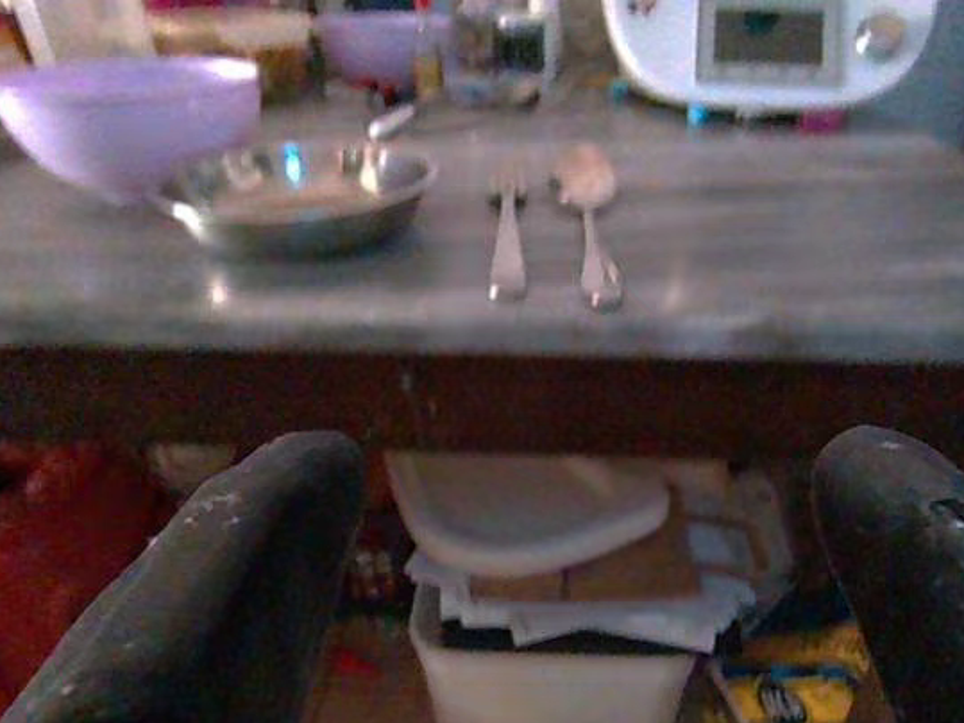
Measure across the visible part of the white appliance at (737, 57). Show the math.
True size ≈ 23.8 cm
Opposite edges: (619, 57), (918, 57)
Size in the image = 918 - 619 = 299 px
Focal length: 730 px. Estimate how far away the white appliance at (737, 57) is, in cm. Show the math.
Distance = focal length × true size / size in the image = 730 × 23.8 / 299 = 58.1 cm
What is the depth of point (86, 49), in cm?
52.1
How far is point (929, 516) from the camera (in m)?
0.07
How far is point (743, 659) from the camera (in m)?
0.81
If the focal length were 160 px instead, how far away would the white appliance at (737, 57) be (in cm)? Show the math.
Distance = focal length × true size / size in the image = 160 × 23.8 / 299 = 12.7 cm
